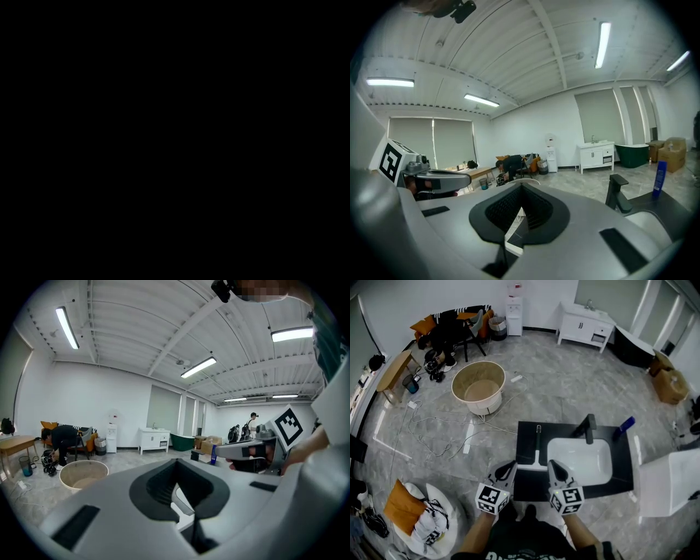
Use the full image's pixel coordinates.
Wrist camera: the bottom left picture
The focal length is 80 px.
far object point (224, 438) vs point (152, 459) = point (224, 438)
3D dist point (210, 358) to point (152, 459) (m) = 2.78
greater camera distance (point (137, 395), point (210, 358)) = point (137, 395)
